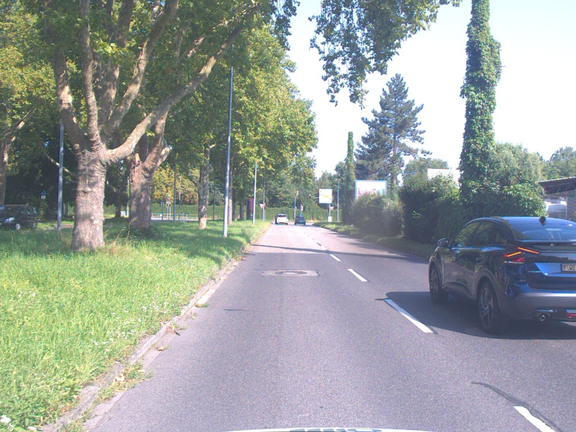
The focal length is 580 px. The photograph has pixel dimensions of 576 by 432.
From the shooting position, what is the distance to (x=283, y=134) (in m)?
36.5

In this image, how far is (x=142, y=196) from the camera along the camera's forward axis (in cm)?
2184

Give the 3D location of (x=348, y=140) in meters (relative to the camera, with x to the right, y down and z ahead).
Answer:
(7.57, -8.89, 72.05)

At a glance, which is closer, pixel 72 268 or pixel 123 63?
pixel 72 268

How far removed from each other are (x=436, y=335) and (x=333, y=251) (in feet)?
56.8

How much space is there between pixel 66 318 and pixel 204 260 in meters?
8.68

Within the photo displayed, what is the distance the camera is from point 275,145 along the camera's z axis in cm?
3901

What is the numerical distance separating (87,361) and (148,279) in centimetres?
431

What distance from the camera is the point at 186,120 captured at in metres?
25.7

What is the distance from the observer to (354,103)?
22.9 metres

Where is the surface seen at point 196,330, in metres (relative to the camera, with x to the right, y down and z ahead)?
(-1.23, 1.46, 7.87)

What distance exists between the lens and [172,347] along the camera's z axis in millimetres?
6605

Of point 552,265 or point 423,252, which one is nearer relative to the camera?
point 552,265

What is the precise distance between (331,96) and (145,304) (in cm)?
1674

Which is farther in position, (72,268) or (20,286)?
(72,268)

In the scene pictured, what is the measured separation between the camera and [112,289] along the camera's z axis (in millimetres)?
8070

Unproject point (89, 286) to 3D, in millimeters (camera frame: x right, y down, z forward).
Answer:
(-2655, 895, 7881)

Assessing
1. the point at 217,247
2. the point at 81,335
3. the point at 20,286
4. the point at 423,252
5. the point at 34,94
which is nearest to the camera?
the point at 81,335

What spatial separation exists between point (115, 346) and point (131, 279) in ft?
8.97

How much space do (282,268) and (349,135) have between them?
5697 cm

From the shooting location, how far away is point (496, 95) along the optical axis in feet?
62.6

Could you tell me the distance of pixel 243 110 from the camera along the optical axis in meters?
32.9

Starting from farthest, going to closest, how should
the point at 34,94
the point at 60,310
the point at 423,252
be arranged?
1. the point at 34,94
2. the point at 423,252
3. the point at 60,310
